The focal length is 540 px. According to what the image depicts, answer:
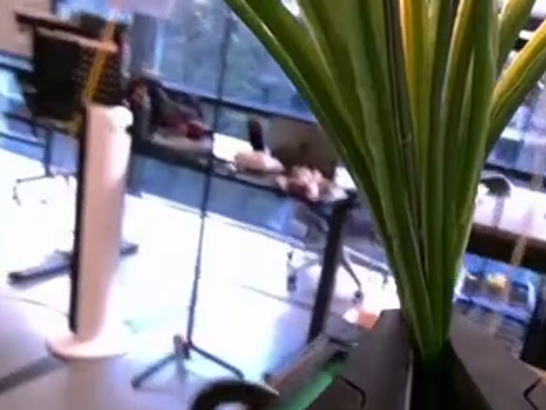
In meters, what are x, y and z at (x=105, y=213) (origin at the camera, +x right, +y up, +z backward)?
(-0.644, -0.038, -2.288)

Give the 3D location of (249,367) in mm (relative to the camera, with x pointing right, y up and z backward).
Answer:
(-89, -668, -2223)

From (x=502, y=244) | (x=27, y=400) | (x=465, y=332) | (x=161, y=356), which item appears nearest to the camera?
(x=465, y=332)

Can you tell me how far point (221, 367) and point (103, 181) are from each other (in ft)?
2.829

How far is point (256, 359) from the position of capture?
2.299 metres

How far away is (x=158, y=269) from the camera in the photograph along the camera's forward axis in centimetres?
304.4

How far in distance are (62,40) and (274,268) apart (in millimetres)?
1616

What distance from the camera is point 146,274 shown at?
9.695 feet

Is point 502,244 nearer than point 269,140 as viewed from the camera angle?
Yes

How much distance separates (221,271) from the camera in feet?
10.298

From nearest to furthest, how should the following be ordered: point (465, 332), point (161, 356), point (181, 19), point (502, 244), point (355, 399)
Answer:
point (355, 399)
point (465, 332)
point (502, 244)
point (161, 356)
point (181, 19)

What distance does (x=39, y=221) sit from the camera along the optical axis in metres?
3.468

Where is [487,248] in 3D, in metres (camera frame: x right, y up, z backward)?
(0.378, -0.075, -0.901)

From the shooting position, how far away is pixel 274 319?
2655 millimetres

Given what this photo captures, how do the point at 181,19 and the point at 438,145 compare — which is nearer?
the point at 438,145

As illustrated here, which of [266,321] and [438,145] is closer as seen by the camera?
[438,145]

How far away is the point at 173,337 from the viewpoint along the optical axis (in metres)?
2.383

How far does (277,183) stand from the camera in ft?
7.159

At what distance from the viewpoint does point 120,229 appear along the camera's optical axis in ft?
7.743

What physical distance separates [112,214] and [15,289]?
68.9 cm

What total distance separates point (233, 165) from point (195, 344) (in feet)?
2.544

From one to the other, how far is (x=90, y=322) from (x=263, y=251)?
1.384 metres

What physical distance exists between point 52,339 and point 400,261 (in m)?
2.392
